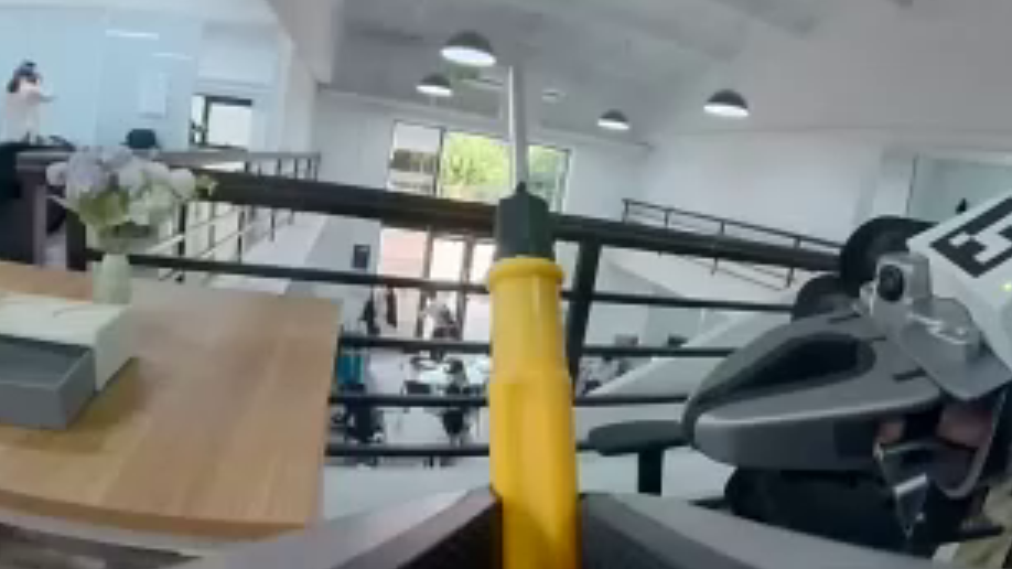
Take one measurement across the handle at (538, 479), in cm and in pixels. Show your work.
Actual span ≈ 1.9 cm
Edges: (490, 482), (573, 477)
Span in pixels = √((573 − 490)² + (482 − 477)²) = 83 px
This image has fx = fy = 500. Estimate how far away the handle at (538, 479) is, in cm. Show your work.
Distance from the camera = focal length × actual span ÷ span in pixels = 500 × 1.9 ÷ 83 = 11.4 cm
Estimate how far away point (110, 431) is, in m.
0.465
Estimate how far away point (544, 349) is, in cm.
11.7
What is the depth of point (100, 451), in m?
0.427
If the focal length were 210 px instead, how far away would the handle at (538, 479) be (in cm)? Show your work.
Distance from the camera = focal length × actual span ÷ span in pixels = 210 × 1.9 ÷ 83 = 4.8 cm
